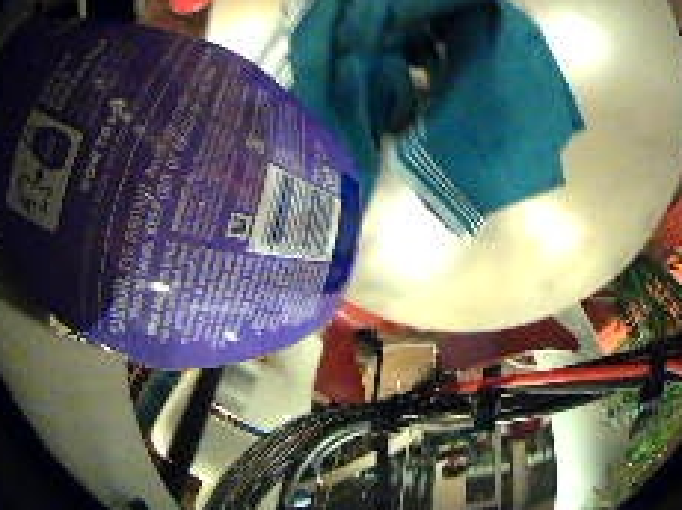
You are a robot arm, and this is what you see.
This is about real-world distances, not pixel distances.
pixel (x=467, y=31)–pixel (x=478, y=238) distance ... 28 centimetres
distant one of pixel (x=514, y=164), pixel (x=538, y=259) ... Pixel (x=538, y=259)
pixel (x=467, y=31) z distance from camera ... 7 centimetres
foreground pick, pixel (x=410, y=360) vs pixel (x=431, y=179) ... Pixel (x=431, y=179)
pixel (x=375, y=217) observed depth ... 31 centimetres
